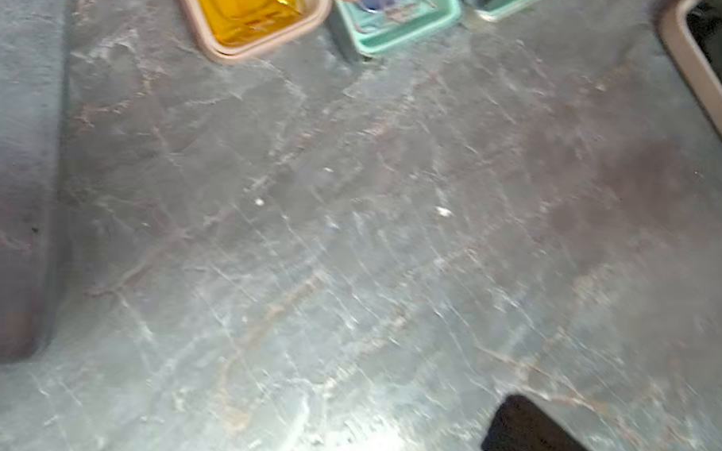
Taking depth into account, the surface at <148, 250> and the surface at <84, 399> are 6.1 cm apart.
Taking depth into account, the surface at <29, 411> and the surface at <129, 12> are 16.9 cm apart.
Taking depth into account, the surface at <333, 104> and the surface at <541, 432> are 19.8 cm apart.
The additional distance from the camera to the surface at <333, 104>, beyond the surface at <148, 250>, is 4.4 cm.
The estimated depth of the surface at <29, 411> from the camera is 20.3 cm.
